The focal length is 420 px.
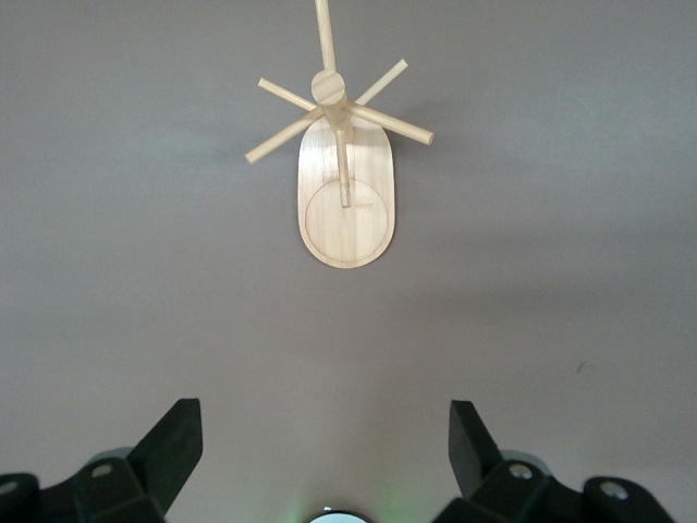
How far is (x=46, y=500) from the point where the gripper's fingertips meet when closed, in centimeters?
9.0

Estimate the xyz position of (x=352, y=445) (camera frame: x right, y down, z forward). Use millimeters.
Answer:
(1, 288, 677)

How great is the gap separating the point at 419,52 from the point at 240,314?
0.453 meters

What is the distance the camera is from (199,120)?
1.938 feet

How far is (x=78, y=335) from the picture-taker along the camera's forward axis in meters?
0.653

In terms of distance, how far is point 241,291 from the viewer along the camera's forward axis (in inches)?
24.99

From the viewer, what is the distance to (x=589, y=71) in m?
0.568

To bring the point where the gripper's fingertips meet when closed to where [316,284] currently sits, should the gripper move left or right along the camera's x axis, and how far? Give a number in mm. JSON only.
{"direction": "left", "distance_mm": 43}

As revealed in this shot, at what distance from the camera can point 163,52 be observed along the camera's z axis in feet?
1.886

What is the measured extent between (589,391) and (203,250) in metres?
0.631

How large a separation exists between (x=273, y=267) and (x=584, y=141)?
1.562 feet

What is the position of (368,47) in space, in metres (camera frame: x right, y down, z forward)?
(0.023, -0.297, 0.569)

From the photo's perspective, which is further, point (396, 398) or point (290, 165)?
point (396, 398)

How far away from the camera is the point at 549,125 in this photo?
58.2 centimetres

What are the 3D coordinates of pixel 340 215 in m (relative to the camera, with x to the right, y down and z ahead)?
(-0.016, -0.073, 0.601)

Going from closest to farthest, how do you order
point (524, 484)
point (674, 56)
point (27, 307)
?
point (524, 484) < point (674, 56) < point (27, 307)

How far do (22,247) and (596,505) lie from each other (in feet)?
2.533

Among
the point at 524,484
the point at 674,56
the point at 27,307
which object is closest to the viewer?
the point at 524,484

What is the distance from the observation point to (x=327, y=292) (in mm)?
632

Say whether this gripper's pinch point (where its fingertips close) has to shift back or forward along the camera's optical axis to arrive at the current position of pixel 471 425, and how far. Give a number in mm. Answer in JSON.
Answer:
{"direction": "back", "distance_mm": 34}

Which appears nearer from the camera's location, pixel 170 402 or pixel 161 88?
pixel 161 88

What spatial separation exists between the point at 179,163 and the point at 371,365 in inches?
16.22

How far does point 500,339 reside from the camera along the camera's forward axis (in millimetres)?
639

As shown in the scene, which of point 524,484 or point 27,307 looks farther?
point 27,307

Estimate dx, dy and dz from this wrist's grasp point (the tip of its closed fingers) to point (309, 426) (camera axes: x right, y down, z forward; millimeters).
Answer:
(-57, 194, 508)

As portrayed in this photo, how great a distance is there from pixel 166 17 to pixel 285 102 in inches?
7.67

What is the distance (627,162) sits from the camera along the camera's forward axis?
0.589 m
